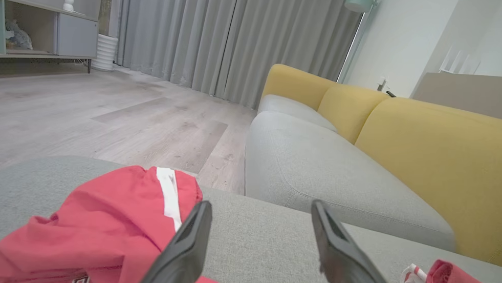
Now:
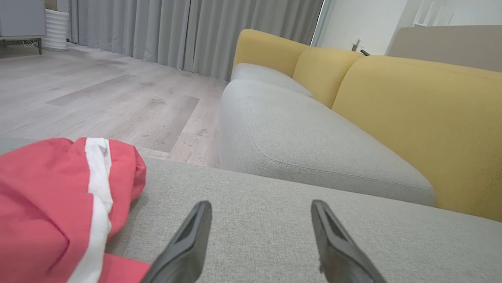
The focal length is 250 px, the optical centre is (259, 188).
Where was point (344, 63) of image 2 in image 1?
[369, 103]
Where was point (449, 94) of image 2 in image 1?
[472, 142]
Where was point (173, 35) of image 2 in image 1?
[209, 64]
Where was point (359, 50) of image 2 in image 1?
[385, 91]
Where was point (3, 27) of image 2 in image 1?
[60, 48]
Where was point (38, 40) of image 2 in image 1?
[88, 60]
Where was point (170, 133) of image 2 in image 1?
[199, 155]
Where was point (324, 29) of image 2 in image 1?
[351, 68]
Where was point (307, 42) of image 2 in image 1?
[334, 78]
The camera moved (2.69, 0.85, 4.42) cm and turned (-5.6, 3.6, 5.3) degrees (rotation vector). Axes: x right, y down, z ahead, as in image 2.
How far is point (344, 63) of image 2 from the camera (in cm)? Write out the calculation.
Same point in image 1: (369, 103)
Lens distortion: small
With the camera's turn undone = (369, 103) rotated by (5.6, -3.6, -5.3) degrees = (345, 68)
Shift in y = 68 - 63 = 5 px, too small to triangulate
Estimated depth: about 154.0 cm
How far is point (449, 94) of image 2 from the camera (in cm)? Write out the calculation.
Same point in image 1: (472, 142)
Lens distortion: too large to triangulate
Estimated depth: about 77.1 cm
